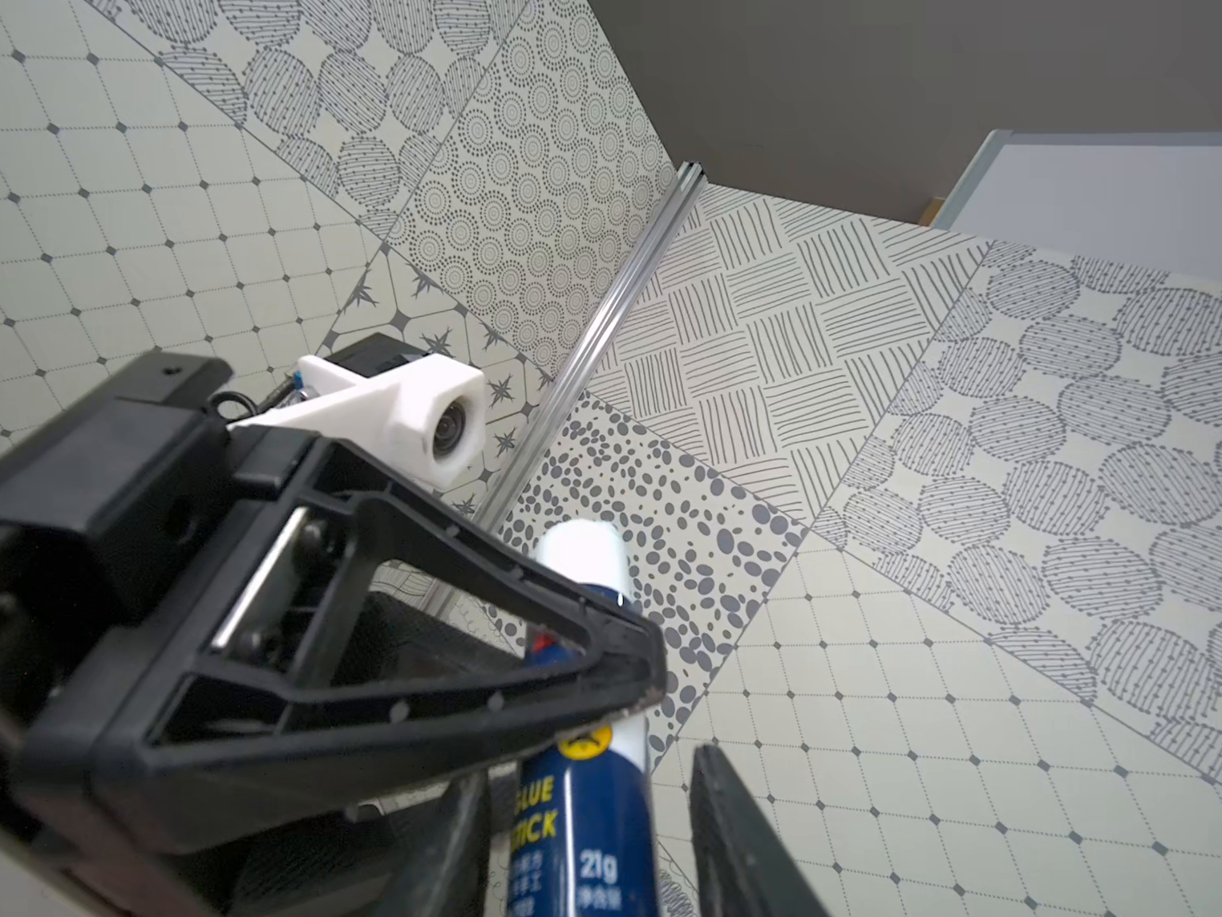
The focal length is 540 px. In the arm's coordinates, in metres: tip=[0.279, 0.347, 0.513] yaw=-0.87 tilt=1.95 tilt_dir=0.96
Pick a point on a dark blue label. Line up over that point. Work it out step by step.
Dark blue label: pixel (586, 835)
Spot straight below the gripper: (588, 778)
Offset right in the image ≈ 0.000 m
Offset up in the image ≈ -0.013 m
Image right, in the arm's axes = (cos(yaw), sin(yaw)) = (cos(-0.87), sin(-0.87)) = (0.645, -0.764)
Image up, in the arm's axes = (-sin(yaw), cos(yaw)) = (0.764, 0.645)
Move = offset right · image right + offset up · image up = 0.000 · (0.645, -0.764) + (-0.013) · (0.764, 0.645) = (-0.010, -0.008) m
Target = tip + move = (0.279, 0.347) + (-0.010, -0.008) = (0.269, 0.339) m
Length of the move = √((-0.010)² + (-0.008)²) = 0.013 m
Already lined up (within 0.02 m)? 0.013 < 0.02, so yes
